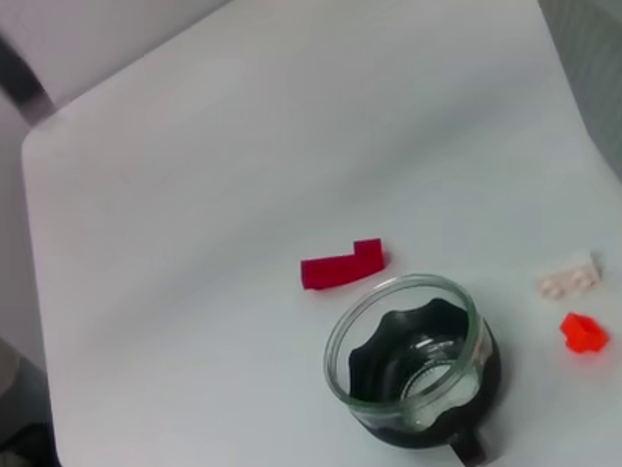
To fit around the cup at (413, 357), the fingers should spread 8.4 cm.
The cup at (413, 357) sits 46.0 cm from the camera.
